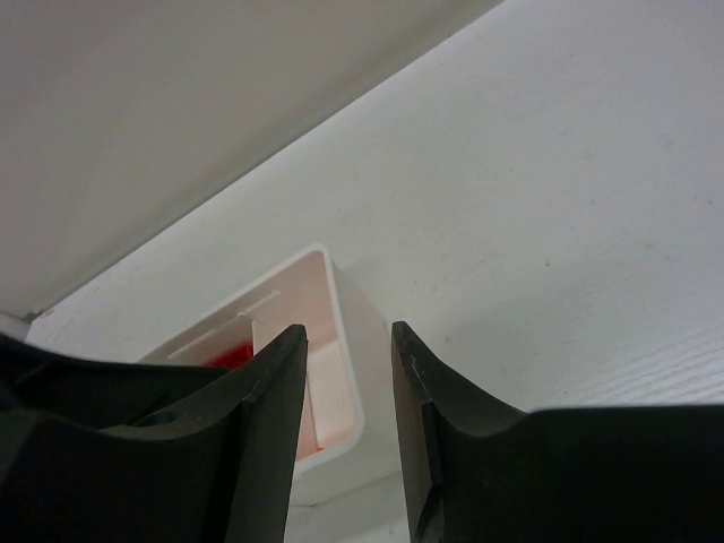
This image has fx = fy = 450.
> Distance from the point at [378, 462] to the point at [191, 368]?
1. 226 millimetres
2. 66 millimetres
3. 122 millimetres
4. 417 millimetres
3
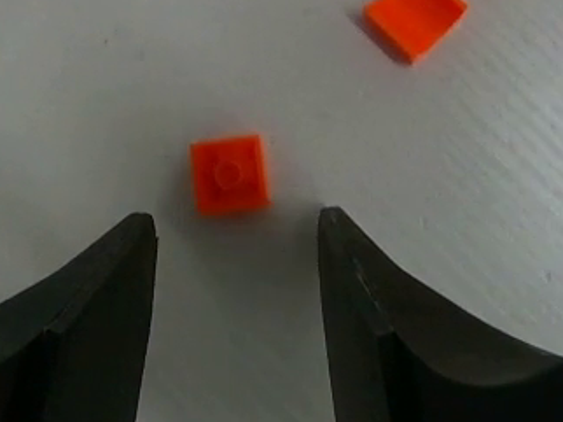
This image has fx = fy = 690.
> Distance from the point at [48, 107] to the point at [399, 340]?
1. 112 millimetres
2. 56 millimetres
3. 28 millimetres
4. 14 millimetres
1
